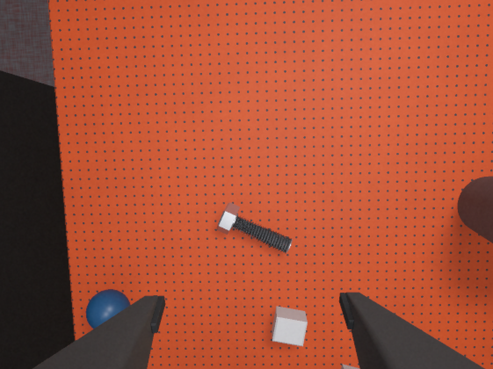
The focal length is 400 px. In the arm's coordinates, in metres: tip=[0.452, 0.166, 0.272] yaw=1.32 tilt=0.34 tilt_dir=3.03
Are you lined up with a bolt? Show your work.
Bolt: at (251, 228)
Where the gripper would land: (263, 207)
Gap right in the picture ≈ -0.010 m
Gap up in the picture ≈ -0.017 m
Picture right, in the arm's axes = (cos(yaw), sin(yaw)) = (cos(1.32), sin(1.32)) = (0.248, 0.969)
Picture up, in the arm's axes = (-sin(yaw), cos(yaw)) = (-0.969, 0.248)
Move = gap right × picture right + gap up × picture up = -0.010 × (0.248, 0.969) + (-0.017) × (-0.969, 0.248) = (0.014, -0.014) m
New position = tip + move = (0.452, 0.166) + (0.014, -0.014) = (0.466, 0.152) m
Distance to move = √(0.014² + (-0.014)²) = 0.01980 m
Lined up (within 0.02 m)? 0.01980 < 0.02, so yes
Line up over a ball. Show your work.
Ball: at (105, 307)
Where the gripper would land: (263, 207)
Gap right in the picture ≈ -0.141 m
Gap up in the picture ≈ -0.084 m
Picture right, in the arm's axes = (cos(yaw), sin(yaw)) = (cos(1.32), sin(1.32)) = (0.248, 0.969)
Picture up, in the arm's axes = (-sin(yaw), cos(yaw)) = (-0.969, 0.248)
Move = gap right × picture right + gap up × picture up = -0.141 × (0.248, 0.969) + (-0.084) × (-0.969, 0.248) = (0.046, -0.157) m
New position = tip + move = (0.452, 0.166) + (0.046, -0.157) = (0.498, 0.009) m
Distance to move = √(0.046² + (-0.157)²) = 0.164 m
Already lined up (within 0.02 m)? 0.164 ≥ 0.02, so no
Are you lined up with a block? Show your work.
Block: at (289, 326)
Where the gripper would land: (263, 207)
Gap right in the picture ≈ 0.024 m
Gap up in the picture ≈ -0.104 m
Picture right, in the arm's axes = (cos(yaw), sin(yaw)) = (cos(1.32), sin(1.32)) = (0.248, 0.969)
Picture up, in the arm's axes = (-sin(yaw), cos(yaw)) = (-0.969, 0.248)
Move = gap right × picture right + gap up × picture up = 0.024 × (0.248, 0.969) + (-0.104) × (-0.969, 0.248) = (0.107, -0.003) m
New position = tip + move = (0.452, 0.166) + (0.107, -0.003) = (0.559, 0.163) m
Distance to move = √(0.107² + (-0.003)²) = 0.107 m
Lined up (within 0.02 m)? 0.107 ≥ 0.02, so no
